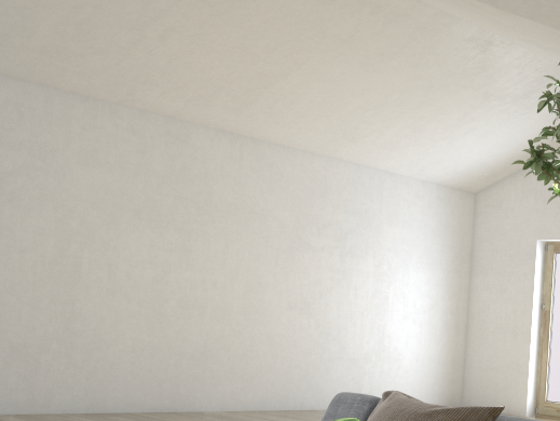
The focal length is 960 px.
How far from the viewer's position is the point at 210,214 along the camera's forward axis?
948 cm

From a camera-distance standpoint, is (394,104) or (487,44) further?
(394,104)

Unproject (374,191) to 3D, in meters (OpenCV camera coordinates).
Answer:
(1.10, -0.22, 11.04)

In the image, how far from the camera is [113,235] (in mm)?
8764

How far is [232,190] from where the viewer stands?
31.7 ft

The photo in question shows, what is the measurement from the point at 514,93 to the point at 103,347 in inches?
191

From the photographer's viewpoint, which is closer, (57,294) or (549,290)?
(57,294)

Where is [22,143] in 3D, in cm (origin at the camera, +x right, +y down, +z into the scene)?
(-213, -55, 823)

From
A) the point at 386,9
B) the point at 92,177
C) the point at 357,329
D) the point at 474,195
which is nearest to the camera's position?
the point at 386,9

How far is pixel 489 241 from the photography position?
474 inches

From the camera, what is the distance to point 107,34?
784 centimetres

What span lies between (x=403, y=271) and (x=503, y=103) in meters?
2.42

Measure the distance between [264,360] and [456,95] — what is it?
11.0 feet

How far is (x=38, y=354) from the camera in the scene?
8235 millimetres

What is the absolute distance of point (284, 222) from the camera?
1011cm

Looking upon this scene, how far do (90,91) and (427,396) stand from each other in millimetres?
5622

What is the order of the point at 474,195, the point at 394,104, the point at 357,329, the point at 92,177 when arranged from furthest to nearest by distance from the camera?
the point at 474,195 > the point at 357,329 > the point at 394,104 > the point at 92,177

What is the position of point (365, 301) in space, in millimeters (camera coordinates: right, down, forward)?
(975, 1042, 10868)

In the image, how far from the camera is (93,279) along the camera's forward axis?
8605 millimetres

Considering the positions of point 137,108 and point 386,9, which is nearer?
point 386,9

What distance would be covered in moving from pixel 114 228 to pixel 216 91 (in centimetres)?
155

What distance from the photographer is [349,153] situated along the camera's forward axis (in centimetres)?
1058

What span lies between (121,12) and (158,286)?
265 centimetres
